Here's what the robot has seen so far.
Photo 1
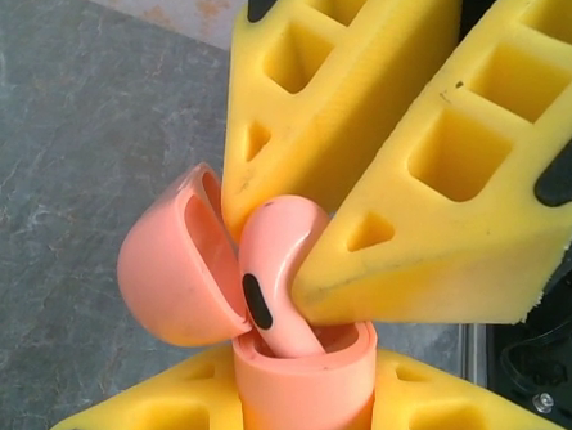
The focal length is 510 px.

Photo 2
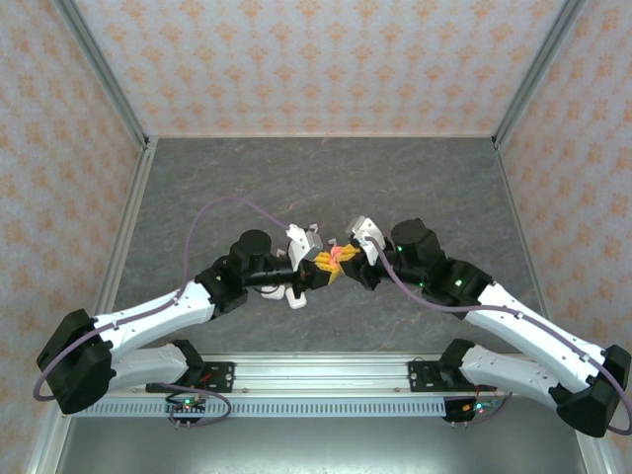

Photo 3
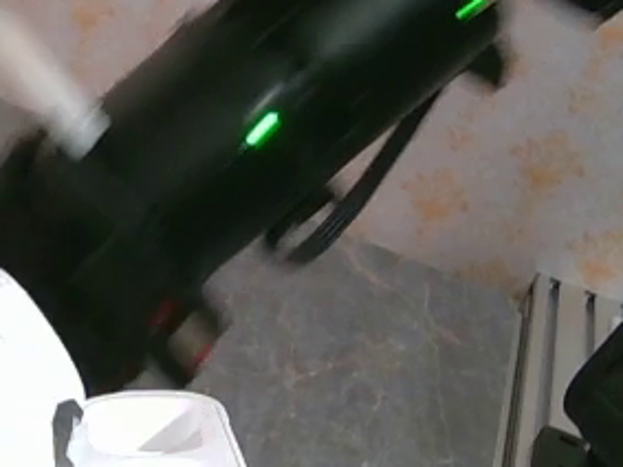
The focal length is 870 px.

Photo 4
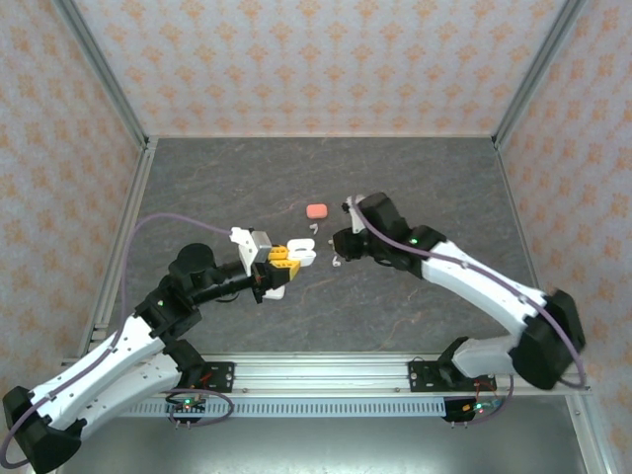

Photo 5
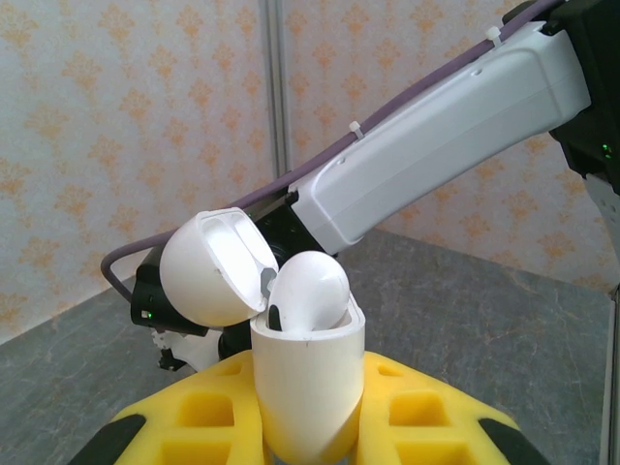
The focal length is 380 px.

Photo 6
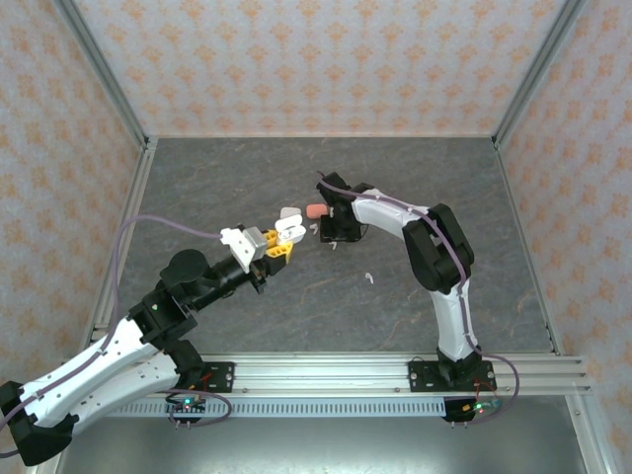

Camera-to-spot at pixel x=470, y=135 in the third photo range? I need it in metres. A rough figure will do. 0.75 m.
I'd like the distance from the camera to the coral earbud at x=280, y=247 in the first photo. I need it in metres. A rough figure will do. 0.07 m from the camera.
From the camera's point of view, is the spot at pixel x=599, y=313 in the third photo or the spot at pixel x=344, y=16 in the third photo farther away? It would be the spot at pixel x=599, y=313 in the third photo.
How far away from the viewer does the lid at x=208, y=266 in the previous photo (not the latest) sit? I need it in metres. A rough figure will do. That's 0.06 m.
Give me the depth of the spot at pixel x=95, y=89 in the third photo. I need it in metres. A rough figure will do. Somewhere near 0.82 m.
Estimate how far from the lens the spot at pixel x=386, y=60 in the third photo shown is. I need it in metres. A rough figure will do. About 0.22 m.
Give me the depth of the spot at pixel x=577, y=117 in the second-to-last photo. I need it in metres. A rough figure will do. It's 0.23 m away.
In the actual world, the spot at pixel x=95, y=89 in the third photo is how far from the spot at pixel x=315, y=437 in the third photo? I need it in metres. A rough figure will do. About 0.45 m.
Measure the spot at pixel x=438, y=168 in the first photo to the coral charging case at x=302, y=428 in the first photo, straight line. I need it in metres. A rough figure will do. About 0.04 m apart.
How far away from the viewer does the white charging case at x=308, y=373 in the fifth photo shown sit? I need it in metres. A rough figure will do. Depth: 0.06 m.
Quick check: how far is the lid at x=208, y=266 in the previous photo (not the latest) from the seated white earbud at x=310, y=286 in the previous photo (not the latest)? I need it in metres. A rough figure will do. Close to 0.02 m.
